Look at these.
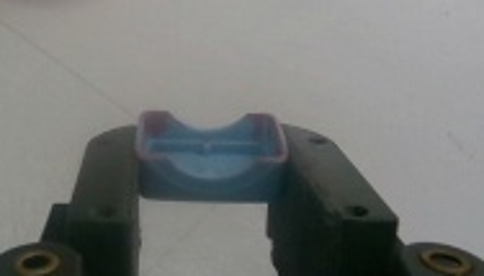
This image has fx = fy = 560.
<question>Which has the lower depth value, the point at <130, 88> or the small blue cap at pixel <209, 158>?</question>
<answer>The small blue cap at pixel <209, 158>.</answer>
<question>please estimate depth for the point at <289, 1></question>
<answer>Around 27.1 centimetres.</answer>
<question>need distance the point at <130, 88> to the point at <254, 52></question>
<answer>Around 5.9 centimetres.</answer>
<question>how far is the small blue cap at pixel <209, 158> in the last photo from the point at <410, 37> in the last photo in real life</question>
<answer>Around 21.5 centimetres.</answer>
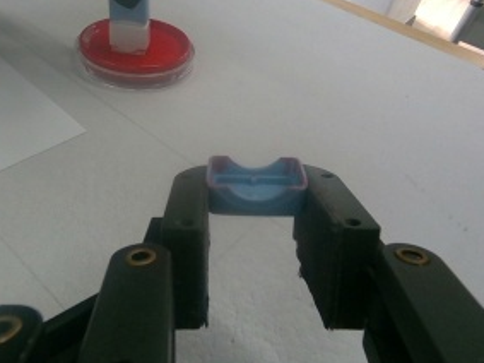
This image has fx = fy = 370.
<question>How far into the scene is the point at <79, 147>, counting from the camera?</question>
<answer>Around 19.0 centimetres.</answer>
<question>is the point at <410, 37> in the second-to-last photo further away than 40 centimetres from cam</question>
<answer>No.</answer>
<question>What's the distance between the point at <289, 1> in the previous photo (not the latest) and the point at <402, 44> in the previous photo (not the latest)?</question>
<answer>Around 5.5 centimetres.</answer>
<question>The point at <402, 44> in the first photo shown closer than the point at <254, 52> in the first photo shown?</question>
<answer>No.</answer>
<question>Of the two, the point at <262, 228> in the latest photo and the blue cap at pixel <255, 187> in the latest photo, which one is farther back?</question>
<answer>The point at <262, 228> in the latest photo.</answer>
